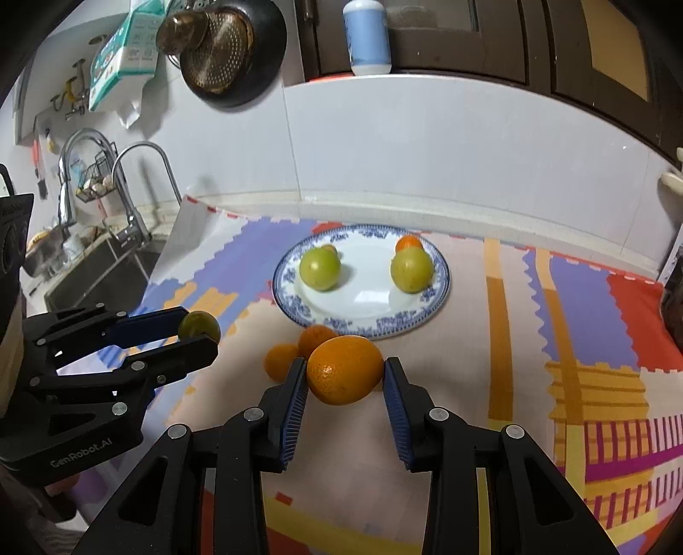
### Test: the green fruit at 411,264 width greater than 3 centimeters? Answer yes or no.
Yes.

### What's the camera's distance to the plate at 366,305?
Around 29.3 centimeters.

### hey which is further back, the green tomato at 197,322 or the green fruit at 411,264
The green fruit is further away.

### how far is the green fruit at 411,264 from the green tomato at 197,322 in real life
Around 21.6 centimeters.

